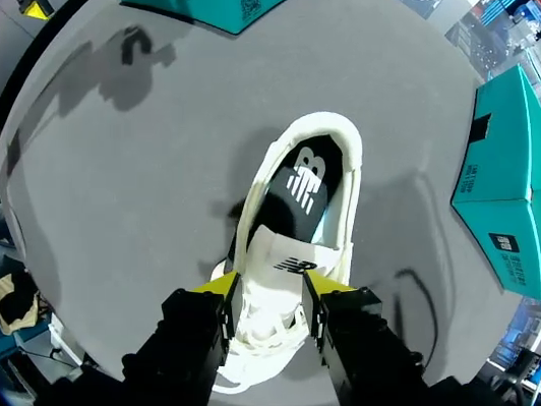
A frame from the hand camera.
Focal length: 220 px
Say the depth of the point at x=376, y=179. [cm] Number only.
23.9
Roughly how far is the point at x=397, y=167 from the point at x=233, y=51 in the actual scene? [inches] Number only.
10.5
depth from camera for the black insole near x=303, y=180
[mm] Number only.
197
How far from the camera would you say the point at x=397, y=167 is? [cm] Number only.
23.9
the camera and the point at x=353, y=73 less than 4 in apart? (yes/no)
no
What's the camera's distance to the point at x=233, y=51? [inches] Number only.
9.3
